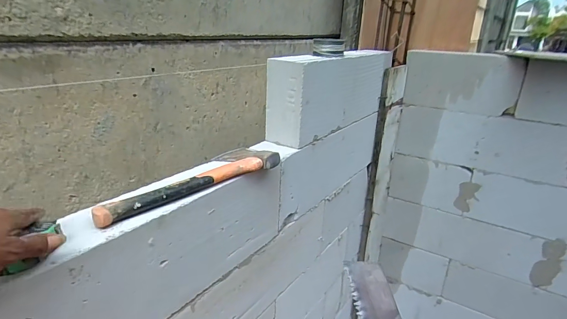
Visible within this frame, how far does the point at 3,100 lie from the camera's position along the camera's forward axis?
1.813 feet

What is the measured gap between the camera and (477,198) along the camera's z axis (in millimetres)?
1323

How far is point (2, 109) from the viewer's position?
55.4 cm

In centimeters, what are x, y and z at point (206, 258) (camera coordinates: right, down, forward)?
(-14.0, 18.1, 63.1)

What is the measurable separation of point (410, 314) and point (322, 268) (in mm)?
801

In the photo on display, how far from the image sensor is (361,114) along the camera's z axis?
1.08m

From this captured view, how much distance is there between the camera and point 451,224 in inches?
55.67

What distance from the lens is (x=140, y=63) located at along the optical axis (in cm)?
73.2

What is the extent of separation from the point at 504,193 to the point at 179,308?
120.0 cm

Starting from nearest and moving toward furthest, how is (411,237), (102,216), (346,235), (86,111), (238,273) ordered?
(102,216) < (86,111) < (238,273) < (346,235) < (411,237)

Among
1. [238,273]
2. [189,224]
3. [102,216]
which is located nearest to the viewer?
[102,216]

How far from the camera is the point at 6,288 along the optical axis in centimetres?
37.1

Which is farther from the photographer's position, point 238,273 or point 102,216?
point 238,273

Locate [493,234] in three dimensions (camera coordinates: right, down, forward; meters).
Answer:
(0.815, 0.289, 1.339)

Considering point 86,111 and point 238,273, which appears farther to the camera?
point 238,273

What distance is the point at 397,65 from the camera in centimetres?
123.6

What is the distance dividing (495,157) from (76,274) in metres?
1.30

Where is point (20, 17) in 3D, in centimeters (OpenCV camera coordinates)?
(-40.9, -22.1, 53.6)

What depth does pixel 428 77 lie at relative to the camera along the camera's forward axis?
1300 millimetres

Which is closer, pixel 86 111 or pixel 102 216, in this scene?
pixel 102 216

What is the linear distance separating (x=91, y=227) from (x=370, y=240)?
121.4 centimetres

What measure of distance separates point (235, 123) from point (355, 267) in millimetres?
611

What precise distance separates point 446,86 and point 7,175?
1288 mm
